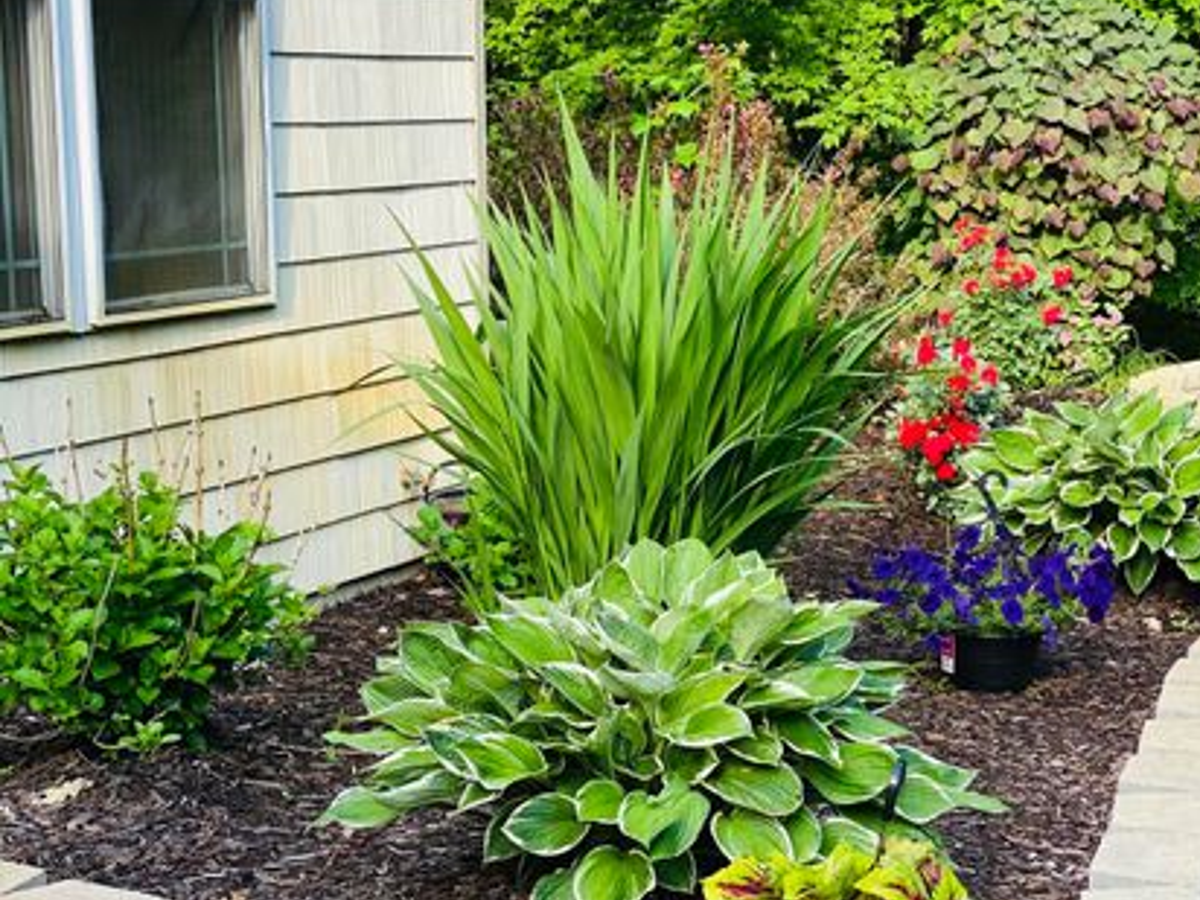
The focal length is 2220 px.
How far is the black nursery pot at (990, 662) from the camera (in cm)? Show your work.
Opposite edges: (953, 662), (1039, 662)
Actual span ≈ 19.2 cm
Span in the image = 1039 - 953 = 86 px
Depth = focal length × actual span / span in the image = 2220 × 19.2 / 86 = 495.6 cm
